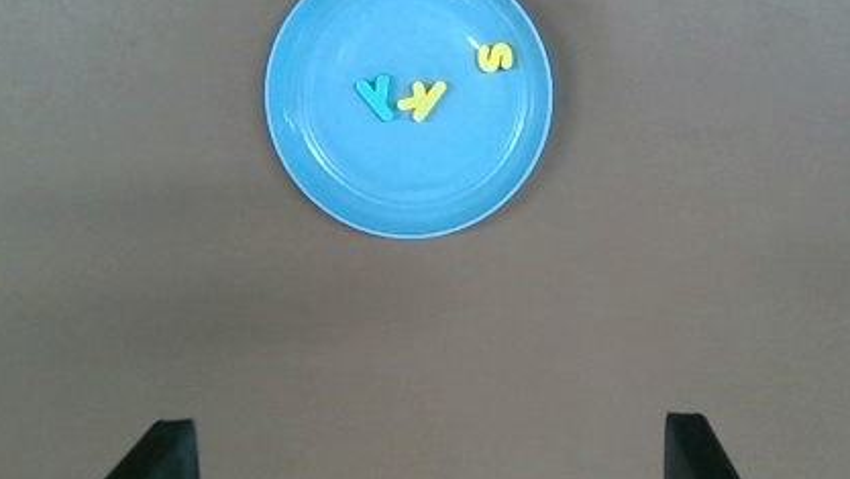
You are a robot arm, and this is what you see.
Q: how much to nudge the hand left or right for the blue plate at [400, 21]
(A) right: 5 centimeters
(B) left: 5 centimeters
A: B
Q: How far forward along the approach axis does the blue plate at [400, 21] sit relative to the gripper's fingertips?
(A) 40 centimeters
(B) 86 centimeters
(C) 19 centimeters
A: A
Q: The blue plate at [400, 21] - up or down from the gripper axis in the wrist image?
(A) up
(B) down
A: A
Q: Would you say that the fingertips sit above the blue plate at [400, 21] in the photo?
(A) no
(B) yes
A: A
